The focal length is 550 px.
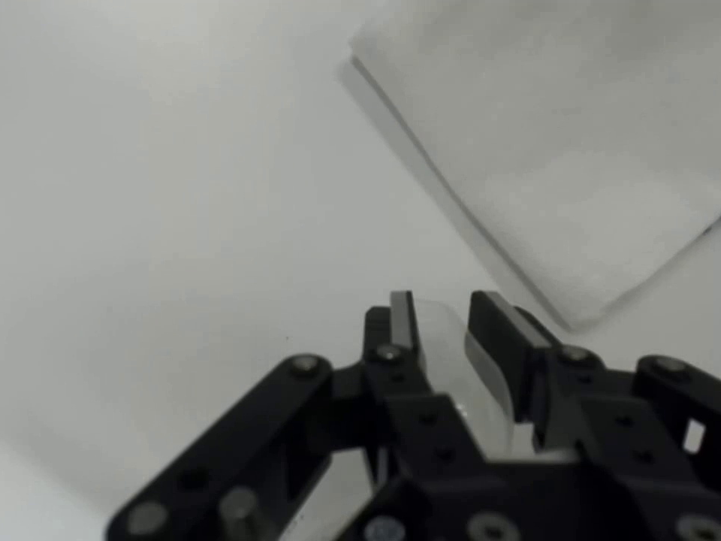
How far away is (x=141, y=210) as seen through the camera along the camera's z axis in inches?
8.63

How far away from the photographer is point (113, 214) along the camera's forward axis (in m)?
0.218

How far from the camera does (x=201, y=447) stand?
0.096 meters

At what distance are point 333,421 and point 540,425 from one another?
0.171ft

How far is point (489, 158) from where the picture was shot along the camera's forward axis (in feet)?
0.739

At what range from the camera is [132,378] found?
0.224 metres

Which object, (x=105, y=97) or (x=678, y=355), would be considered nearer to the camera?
(x=105, y=97)

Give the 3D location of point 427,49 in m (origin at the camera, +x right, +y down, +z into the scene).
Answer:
(0.026, -0.087, 0.219)

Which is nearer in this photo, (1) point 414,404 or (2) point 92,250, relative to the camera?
(1) point 414,404

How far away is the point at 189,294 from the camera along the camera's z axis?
0.734 feet

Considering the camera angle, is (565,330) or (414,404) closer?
(414,404)

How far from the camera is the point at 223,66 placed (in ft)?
0.719

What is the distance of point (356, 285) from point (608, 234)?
4.16 inches

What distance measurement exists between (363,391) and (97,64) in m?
0.177

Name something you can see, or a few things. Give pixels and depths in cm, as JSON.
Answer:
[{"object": "measuring cup", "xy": [450, 368], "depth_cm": 22.3}]

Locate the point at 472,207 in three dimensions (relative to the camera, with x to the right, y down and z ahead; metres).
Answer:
(0.046, -0.026, 0.228)

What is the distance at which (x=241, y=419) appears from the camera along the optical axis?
10.3cm

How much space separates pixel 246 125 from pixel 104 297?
0.090 metres
